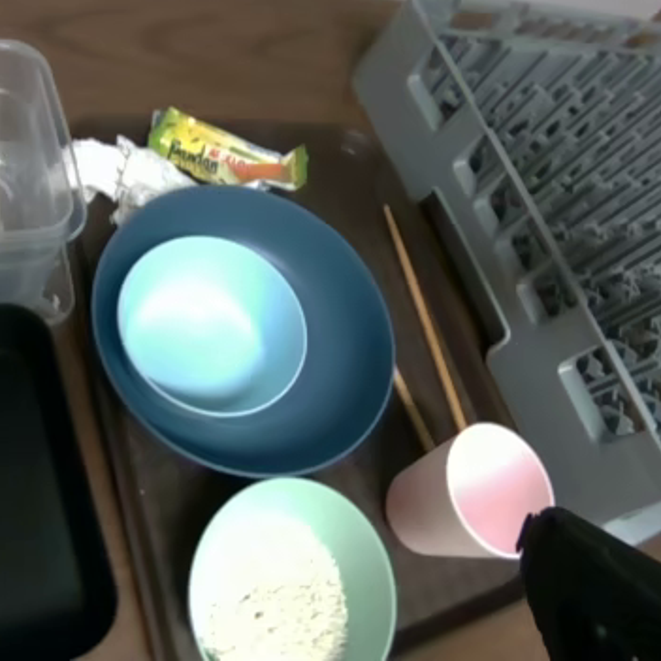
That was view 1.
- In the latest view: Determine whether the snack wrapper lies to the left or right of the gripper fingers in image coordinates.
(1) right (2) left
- 2
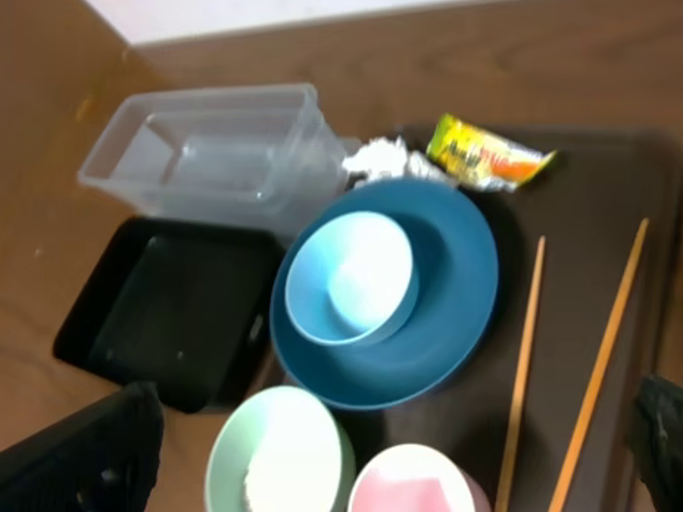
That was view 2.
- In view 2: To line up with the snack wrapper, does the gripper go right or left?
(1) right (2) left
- 1
